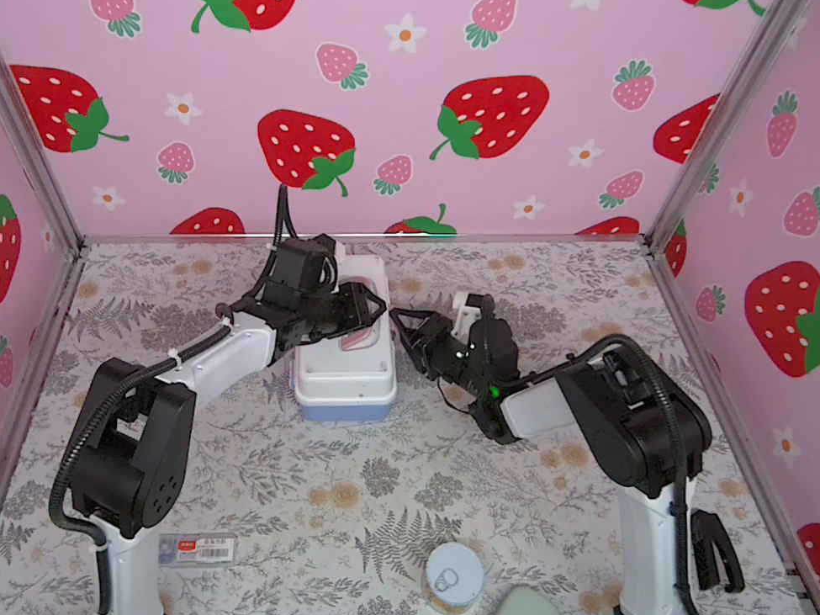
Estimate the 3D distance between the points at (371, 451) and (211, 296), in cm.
42.2
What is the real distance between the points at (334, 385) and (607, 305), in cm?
57.2
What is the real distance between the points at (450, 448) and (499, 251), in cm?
45.6
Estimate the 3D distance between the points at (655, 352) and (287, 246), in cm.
70.9
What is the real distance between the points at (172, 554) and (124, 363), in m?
0.412
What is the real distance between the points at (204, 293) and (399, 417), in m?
0.439
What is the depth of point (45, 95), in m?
1.024
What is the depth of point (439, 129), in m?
1.090
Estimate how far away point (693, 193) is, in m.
1.158
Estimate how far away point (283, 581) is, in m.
0.834
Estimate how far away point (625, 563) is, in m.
0.657
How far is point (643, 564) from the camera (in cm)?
62.6
